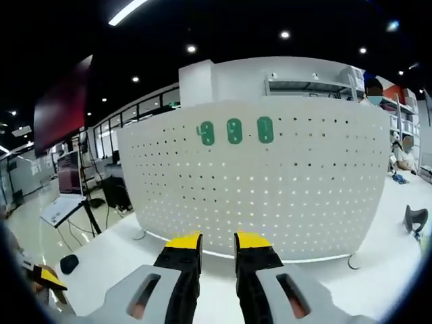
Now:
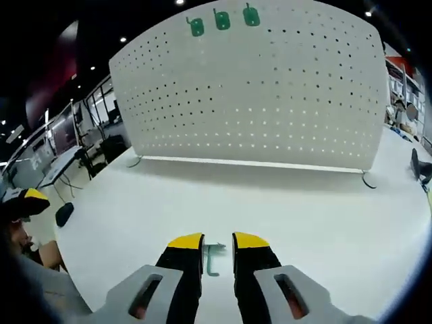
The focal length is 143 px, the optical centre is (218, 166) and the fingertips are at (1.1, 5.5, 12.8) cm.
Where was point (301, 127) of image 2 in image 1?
[299, 218]
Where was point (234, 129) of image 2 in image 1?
[235, 218]
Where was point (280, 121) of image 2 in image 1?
[280, 214]
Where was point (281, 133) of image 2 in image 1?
[280, 224]
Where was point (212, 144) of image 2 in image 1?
[212, 227]
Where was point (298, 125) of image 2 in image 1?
[297, 216]
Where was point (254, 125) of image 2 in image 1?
[254, 217]
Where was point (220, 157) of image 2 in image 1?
[220, 250]
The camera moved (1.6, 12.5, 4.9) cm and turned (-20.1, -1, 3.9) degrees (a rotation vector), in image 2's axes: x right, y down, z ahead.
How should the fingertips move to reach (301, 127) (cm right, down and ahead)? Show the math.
Same point in image 1: (299, 218)
Lens distortion: too large to triangulate
Depth by eye ≈ 23.1 cm
Right of the camera ≈ 15.8 cm
Down from the camera ≈ -7.4 cm
Offset = (right, down, depth) - fingertips = (15.8, -7.4, 23.1) - (1.1, 5.5, 12.8) = (14.7, -12.9, 10.3) cm
Between the fingers? no
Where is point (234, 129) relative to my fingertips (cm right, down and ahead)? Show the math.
Same point in image 1: (235, 218)
Lens distortion: too large to triangulate
Depth by eye ≈ 28.3 cm
Right of the camera ≈ 3.3 cm
Down from the camera ≈ -7.7 cm
Offset = (right, down, depth) - fingertips = (3.3, -7.7, 28.3) - (1.1, 5.5, 12.8) = (2.2, -13.2, 15.5) cm
Between the fingers? no
